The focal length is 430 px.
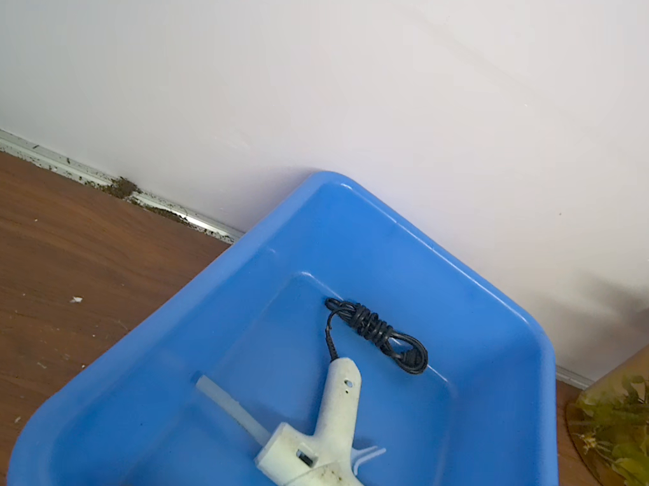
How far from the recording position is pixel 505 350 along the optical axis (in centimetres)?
46.4

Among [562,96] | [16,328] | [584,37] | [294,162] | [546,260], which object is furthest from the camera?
[546,260]

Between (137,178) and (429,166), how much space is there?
0.340 metres

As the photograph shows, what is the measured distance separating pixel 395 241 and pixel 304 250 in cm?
10.6

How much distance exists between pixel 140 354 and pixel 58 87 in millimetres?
346

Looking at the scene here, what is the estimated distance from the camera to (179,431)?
0.338m

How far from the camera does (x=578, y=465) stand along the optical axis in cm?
53.2

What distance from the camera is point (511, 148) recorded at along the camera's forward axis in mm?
451

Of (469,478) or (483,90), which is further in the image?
(483,90)

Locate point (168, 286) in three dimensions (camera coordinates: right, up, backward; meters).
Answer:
(-0.157, -0.043, -0.437)

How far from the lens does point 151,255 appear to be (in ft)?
1.484

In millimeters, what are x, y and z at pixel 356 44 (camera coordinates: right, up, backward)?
(30, 172, -403)

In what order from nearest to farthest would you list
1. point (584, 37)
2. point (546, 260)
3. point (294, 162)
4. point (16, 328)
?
point (16, 328)
point (584, 37)
point (294, 162)
point (546, 260)

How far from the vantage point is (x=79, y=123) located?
1.564 feet

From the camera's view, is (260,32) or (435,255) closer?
(260,32)

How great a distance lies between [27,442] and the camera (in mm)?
193

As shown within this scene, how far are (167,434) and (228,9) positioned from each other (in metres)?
0.344

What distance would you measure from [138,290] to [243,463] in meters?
0.184

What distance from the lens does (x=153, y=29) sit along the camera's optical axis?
0.412 metres

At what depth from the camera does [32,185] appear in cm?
44.2

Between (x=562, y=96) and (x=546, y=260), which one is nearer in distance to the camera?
(x=562, y=96)

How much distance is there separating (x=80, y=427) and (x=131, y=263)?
242 mm

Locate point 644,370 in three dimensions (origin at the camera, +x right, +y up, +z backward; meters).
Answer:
(0.399, -0.148, -0.521)
